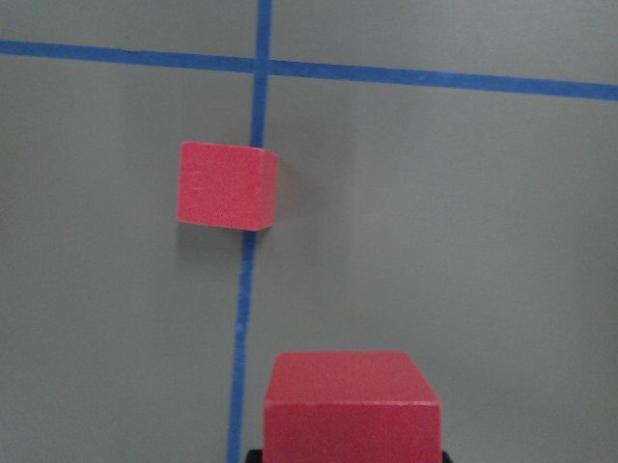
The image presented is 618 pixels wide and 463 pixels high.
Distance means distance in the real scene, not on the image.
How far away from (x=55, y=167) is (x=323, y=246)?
206mm

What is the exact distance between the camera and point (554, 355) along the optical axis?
29.9 cm

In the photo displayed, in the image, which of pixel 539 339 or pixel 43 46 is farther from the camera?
pixel 43 46

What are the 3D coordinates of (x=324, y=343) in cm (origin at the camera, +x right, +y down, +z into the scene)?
(1.1, 8.1, 31.6)

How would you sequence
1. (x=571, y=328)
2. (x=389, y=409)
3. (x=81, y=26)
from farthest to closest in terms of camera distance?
1. (x=81, y=26)
2. (x=571, y=328)
3. (x=389, y=409)

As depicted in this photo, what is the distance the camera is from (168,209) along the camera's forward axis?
12.62 inches

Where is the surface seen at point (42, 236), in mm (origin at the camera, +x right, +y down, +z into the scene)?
(-200, 5, 333)

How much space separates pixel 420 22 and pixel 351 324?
0.684 feet

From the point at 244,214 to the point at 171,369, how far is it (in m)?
0.146

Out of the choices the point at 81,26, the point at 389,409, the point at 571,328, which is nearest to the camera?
the point at 389,409

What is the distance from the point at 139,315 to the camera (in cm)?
32.9

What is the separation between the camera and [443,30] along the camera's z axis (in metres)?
0.291

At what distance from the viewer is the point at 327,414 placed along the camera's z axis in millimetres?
117

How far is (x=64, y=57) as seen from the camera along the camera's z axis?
320 millimetres

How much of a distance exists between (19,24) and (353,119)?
0.830 feet

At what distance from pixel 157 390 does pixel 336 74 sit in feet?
0.861

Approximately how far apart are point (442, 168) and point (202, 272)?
7.20 inches

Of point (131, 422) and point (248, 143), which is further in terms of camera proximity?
point (131, 422)

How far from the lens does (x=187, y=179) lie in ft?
0.873

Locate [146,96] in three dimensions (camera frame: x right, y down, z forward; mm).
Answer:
(-116, -94, 316)

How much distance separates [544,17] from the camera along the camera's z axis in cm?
28.4

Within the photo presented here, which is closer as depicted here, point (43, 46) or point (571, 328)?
point (571, 328)

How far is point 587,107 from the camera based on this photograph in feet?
0.935
